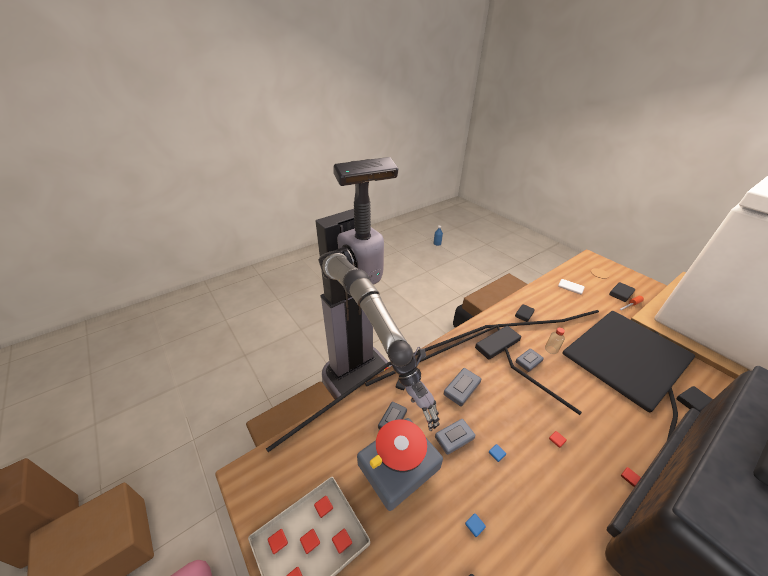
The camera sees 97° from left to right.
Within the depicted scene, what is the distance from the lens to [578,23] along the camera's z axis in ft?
9.597

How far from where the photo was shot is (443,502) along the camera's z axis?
3.523 feet

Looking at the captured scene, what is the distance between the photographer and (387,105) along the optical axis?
11.018 feet

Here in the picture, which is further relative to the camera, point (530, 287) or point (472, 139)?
point (472, 139)

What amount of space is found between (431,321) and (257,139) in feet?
6.831

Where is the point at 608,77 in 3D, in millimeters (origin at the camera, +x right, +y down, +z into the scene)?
(1927, -1806, 2894)

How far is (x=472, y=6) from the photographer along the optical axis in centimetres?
336.4

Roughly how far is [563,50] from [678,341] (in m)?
2.860

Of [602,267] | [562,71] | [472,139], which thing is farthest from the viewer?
[472,139]

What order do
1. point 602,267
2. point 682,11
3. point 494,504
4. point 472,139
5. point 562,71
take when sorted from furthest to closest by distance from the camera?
1. point 472,139
2. point 562,71
3. point 682,11
4. point 602,267
5. point 494,504

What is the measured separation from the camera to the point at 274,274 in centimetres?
323.5

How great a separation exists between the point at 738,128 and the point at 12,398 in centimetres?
523.7

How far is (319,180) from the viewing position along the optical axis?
3.330 m

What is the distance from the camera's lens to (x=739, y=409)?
0.937m

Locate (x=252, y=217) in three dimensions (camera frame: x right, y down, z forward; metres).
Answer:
(-1.213, -0.650, 3.110)

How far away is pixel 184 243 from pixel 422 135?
8.851ft

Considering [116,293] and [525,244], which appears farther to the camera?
[525,244]

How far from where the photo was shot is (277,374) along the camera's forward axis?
91.93 inches

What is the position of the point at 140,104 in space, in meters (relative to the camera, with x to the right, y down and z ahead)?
(-1.621, -1.221, 2.245)

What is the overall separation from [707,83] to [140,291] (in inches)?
183.91

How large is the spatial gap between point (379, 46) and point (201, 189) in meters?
1.996

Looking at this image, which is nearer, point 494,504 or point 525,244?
point 494,504

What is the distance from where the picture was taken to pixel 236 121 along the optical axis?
2634 mm
